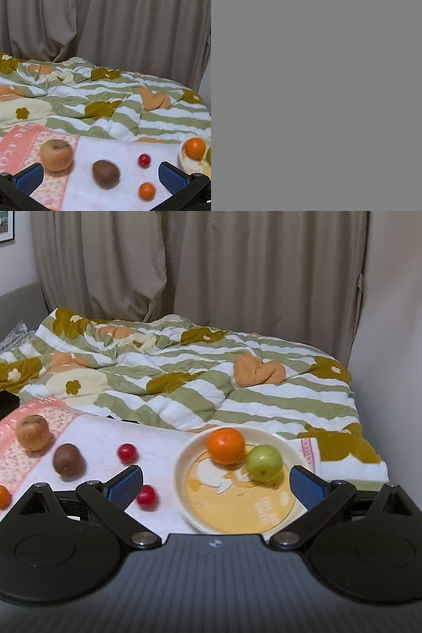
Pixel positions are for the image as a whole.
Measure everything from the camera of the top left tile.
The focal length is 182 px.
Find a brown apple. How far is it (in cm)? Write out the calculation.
Position in the image: (56, 155)
Opposite edges: (39, 158), (74, 155)
Size in pixels = √((74 - 39)² + (158 - 155)²) = 35 px
Physical size ≈ 7.2 cm
Distance from the camera = focal length × physical size / size in pixels = 182 × 7.2 / 35 = 37.4 cm
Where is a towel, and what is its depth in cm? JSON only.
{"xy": [113, 155], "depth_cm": 43.7}
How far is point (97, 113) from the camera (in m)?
0.869
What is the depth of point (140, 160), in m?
0.409
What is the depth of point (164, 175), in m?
0.129
